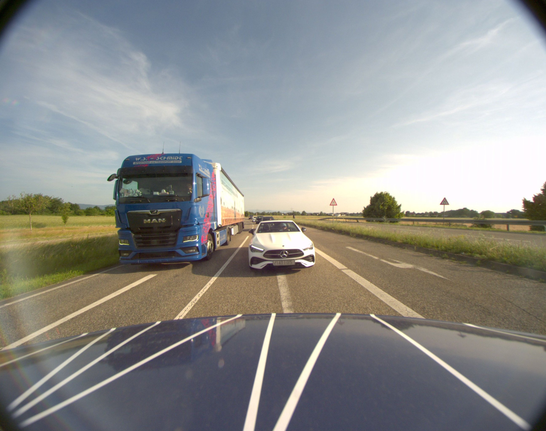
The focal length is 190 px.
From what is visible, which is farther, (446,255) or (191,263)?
(446,255)

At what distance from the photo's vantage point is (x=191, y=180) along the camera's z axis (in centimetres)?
581

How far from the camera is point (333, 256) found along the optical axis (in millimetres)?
7456

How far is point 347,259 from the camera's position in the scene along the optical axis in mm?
6973

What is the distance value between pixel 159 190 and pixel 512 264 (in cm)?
1046

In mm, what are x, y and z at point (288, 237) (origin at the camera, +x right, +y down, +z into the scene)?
(445, 619, 6080)

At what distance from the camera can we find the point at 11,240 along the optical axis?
1769 centimetres

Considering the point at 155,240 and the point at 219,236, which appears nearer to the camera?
the point at 155,240

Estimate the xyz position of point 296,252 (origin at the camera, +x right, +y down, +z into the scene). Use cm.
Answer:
(56, 89, 491)

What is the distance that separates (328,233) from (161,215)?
44.8ft

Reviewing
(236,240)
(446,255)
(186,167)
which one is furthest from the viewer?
(236,240)

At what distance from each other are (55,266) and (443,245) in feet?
47.2

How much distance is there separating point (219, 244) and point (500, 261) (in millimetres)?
9219

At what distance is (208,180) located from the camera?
24.7 ft

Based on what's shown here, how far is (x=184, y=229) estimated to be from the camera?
5537 mm

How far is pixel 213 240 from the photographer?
7.65 metres

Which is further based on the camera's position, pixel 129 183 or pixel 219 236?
pixel 219 236

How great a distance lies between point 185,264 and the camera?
221 inches

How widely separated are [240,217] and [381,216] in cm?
2615

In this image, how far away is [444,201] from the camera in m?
18.4

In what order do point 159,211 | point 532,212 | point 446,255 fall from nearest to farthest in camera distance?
1. point 159,211
2. point 446,255
3. point 532,212

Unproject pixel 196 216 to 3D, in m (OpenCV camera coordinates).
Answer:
(-2.38, -0.04, 5.89)

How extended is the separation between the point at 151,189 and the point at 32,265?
4.89 metres
